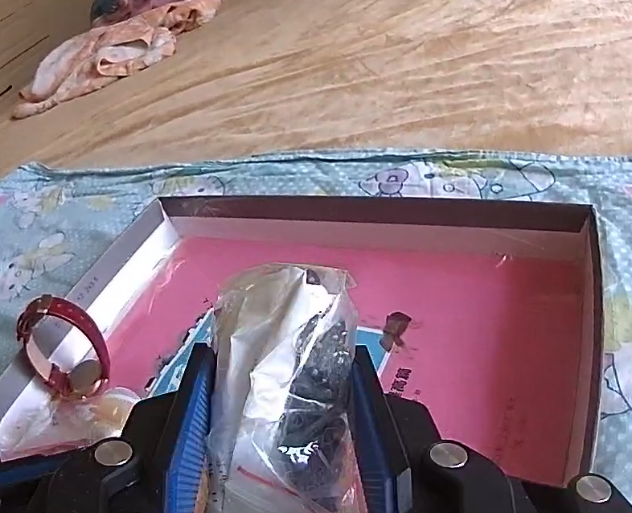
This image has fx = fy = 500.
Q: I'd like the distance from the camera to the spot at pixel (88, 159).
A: 571 millimeters or so.
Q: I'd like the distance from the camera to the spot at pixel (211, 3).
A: 1051 millimeters or so.
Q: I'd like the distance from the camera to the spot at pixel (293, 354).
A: 102 millimeters or so.
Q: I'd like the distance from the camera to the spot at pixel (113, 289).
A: 325 millimeters or so.
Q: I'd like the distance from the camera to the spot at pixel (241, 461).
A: 94 millimeters or so.
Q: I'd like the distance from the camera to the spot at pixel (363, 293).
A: 276 millimeters or so.
